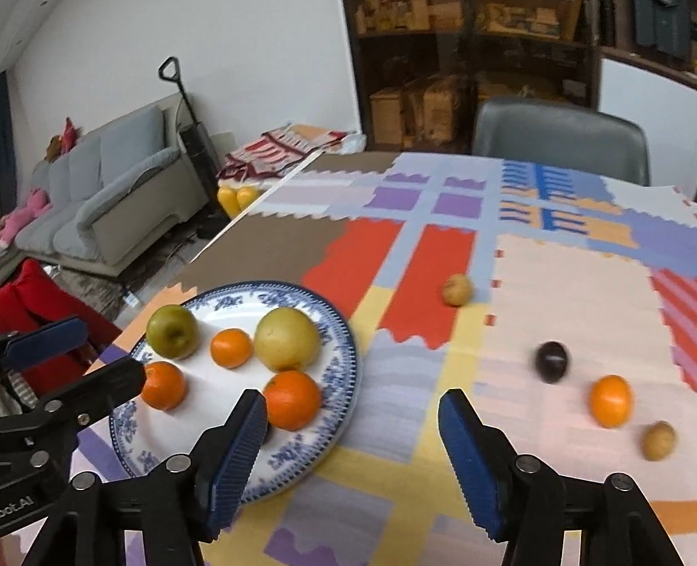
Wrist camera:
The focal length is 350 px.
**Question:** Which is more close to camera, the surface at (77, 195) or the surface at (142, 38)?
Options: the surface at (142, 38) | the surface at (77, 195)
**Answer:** the surface at (142, 38)

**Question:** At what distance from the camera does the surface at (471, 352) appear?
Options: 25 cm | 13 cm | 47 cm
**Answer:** 25 cm

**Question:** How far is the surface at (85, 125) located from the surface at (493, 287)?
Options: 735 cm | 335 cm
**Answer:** 335 cm

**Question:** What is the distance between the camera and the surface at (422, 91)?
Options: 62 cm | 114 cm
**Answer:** 114 cm

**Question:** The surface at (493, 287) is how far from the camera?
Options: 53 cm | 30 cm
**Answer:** 30 cm

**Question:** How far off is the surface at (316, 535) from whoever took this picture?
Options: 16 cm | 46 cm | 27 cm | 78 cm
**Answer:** 16 cm

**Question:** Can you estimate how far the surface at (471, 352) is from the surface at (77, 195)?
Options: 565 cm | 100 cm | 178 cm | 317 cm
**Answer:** 317 cm

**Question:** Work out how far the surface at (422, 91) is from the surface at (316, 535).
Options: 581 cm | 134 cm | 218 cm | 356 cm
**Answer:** 134 cm

